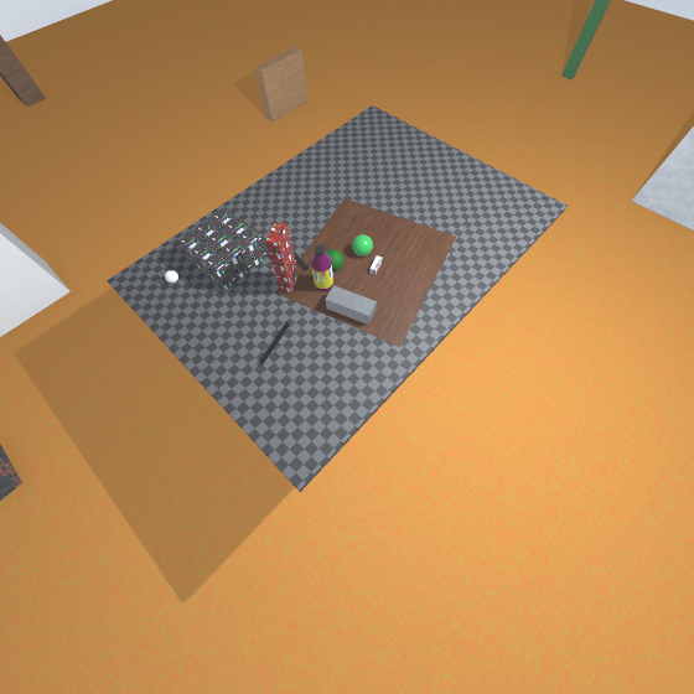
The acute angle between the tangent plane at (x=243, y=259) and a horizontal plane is 89°.
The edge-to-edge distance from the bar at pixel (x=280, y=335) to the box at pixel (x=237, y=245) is 240 millimetres.
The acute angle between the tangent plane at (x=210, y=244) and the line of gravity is 90°.
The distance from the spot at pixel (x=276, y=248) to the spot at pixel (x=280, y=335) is 249 millimetres.
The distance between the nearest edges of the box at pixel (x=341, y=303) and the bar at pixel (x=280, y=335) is 124 millimetres.
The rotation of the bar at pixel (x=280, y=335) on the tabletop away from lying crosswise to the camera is 62°.
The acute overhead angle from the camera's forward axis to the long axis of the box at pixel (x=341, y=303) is 62°.
